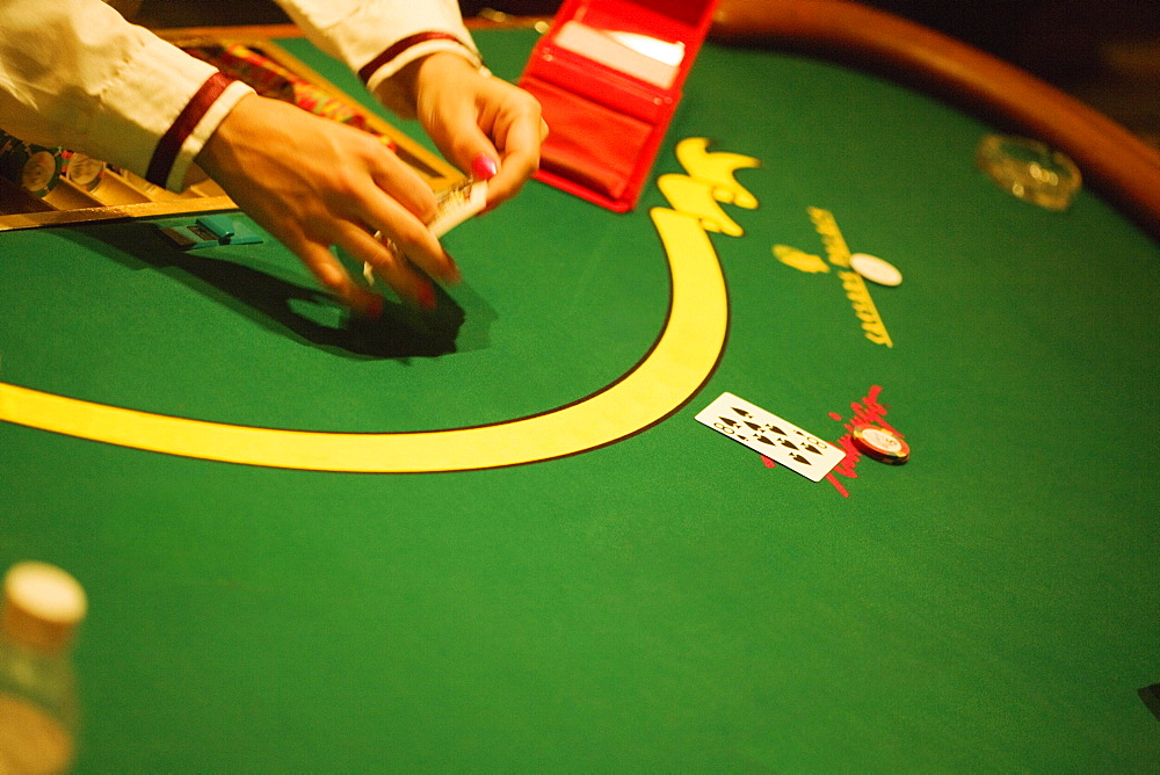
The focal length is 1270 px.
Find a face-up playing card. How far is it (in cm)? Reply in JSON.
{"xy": [771, 436], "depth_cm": 72.4}
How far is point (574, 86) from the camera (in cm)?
95.4
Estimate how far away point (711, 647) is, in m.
0.591
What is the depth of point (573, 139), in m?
0.942
